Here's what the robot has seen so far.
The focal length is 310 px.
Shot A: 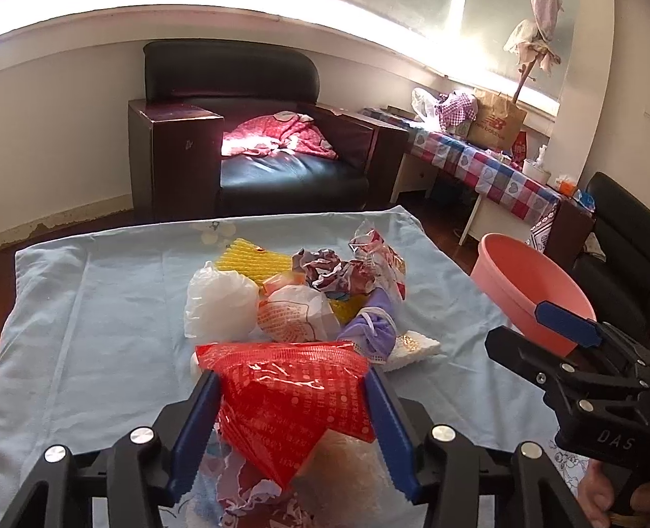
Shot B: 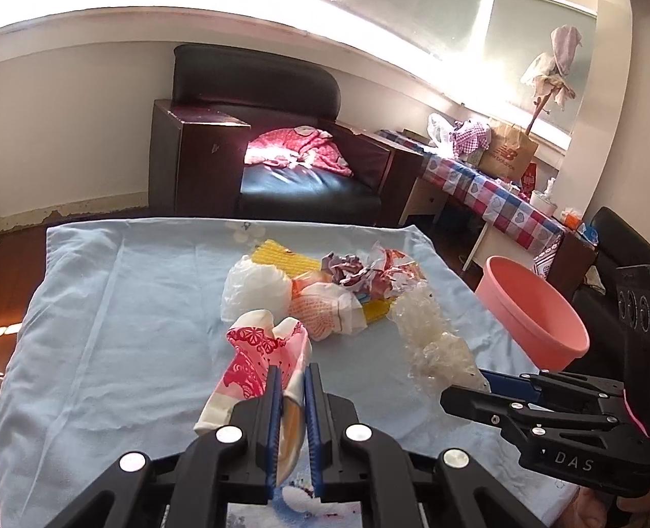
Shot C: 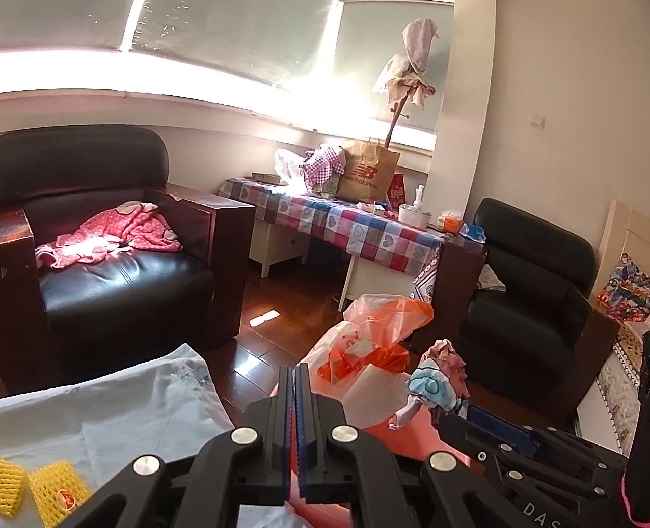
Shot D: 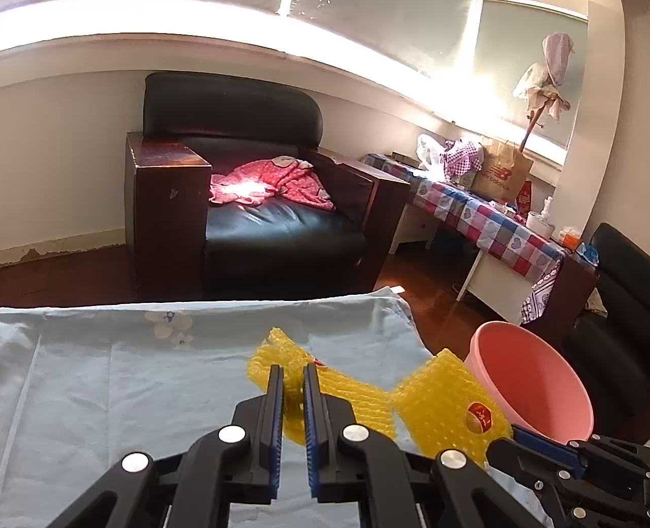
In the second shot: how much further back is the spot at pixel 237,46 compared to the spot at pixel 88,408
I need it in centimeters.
98.1 centimeters behind.
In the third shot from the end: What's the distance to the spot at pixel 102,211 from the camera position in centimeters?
Roughly 122.8 centimeters.
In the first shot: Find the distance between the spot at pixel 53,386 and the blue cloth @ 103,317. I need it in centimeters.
About 8.1 centimeters, straight-line.
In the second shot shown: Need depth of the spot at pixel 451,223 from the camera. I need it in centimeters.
About 223.8 centimeters.
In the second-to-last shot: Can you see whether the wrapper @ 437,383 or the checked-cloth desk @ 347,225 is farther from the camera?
My answer is the checked-cloth desk.
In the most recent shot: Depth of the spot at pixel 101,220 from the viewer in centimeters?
It's about 117.2 centimeters away.
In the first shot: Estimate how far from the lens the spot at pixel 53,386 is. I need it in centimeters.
It's about 15.4 centimeters away.
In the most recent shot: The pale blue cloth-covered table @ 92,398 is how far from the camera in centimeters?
That's 19.5 centimeters.
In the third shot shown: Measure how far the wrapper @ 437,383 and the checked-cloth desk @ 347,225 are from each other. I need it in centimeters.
About 135.5 centimeters, straight-line.
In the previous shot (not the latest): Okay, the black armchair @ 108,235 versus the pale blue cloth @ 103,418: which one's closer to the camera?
The pale blue cloth, I think.
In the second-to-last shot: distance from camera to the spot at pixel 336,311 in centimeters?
About 165.7 centimeters.
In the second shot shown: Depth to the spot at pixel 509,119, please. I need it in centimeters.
I'd estimate 187.9 centimeters.
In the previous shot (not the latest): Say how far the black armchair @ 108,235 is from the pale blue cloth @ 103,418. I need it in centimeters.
roughly 91.7 centimeters
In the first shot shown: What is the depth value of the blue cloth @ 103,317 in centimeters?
22.2 centimeters.
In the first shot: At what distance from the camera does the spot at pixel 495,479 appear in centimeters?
Looks like 5.8 centimeters.
